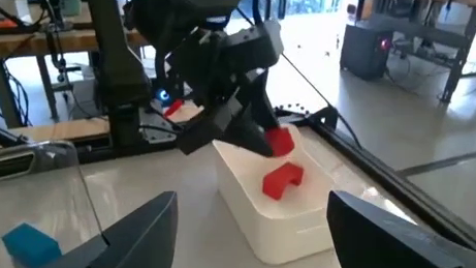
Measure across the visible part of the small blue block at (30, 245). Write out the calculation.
Actual size ≈ 4.5 cm
Opposite edges: (12, 255), (49, 236)
Size in the image = √((49 − 12)² + (255 − 236)²) = 42 px
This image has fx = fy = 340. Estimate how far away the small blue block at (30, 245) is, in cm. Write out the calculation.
Distance from the camera = focal length × actual size ÷ size in the image = 340 × 4.5 ÷ 42 = 36.4 cm
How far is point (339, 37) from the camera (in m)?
4.294
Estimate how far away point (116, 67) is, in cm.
51.3
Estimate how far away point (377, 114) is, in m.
2.745
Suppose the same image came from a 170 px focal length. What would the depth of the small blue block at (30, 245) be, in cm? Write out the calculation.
Distance from the camera = focal length × actual size ÷ size in the image = 170 × 4.5 ÷ 42 = 18.2 cm
